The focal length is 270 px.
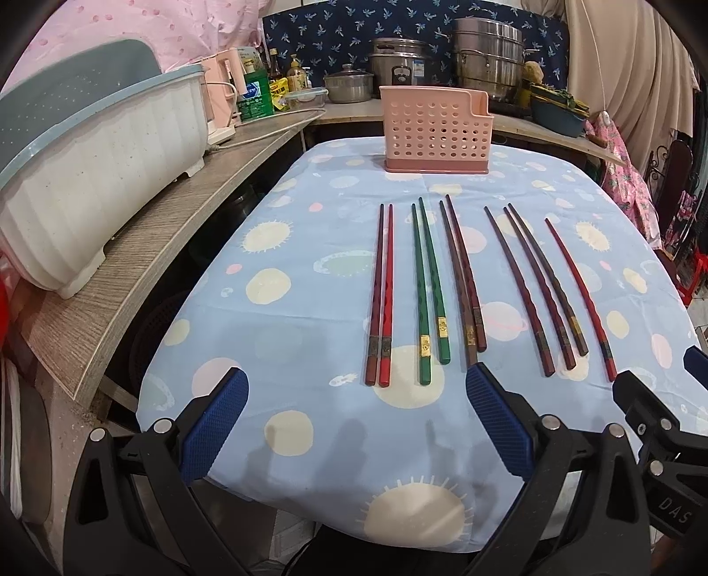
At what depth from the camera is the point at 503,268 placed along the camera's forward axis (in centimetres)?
24.9

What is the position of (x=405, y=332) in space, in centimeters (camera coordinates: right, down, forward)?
(4.0, 3.6, 21.3)

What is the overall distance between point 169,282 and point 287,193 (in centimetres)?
40.1

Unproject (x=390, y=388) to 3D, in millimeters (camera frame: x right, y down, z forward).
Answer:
(25, 71, 182)

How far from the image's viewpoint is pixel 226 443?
15.6cm

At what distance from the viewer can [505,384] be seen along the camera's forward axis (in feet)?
0.556

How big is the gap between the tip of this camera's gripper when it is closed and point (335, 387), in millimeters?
68

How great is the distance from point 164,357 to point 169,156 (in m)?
0.276

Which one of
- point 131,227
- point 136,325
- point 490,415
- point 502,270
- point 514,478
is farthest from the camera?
point 136,325

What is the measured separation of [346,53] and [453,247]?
1221 millimetres

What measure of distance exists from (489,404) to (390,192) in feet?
1.101

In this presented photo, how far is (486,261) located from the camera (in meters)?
0.259

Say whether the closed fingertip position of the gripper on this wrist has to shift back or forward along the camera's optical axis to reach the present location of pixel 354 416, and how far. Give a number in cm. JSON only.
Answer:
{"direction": "forward", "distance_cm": 3.9}

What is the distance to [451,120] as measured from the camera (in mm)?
346

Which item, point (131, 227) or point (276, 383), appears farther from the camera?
point (131, 227)

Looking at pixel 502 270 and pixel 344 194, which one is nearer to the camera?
pixel 502 270

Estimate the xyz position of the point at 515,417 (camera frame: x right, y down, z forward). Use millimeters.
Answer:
(52, 42, 70)

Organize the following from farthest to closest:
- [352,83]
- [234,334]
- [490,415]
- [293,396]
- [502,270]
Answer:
[352,83] → [502,270] → [234,334] → [293,396] → [490,415]

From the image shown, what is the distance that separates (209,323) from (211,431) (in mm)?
185

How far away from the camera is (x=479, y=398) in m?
0.097

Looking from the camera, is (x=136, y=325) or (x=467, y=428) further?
(x=136, y=325)

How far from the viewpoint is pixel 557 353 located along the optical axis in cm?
17.7

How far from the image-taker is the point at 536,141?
2.063ft

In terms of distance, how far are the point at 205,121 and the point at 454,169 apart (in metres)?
0.427

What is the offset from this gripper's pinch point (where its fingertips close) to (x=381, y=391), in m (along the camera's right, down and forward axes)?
(0.019, 0.038, 0.050)

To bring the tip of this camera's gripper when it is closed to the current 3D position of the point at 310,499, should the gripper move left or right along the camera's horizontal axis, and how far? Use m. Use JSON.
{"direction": "left", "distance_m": 0.027}

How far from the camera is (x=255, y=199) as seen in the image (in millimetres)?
599
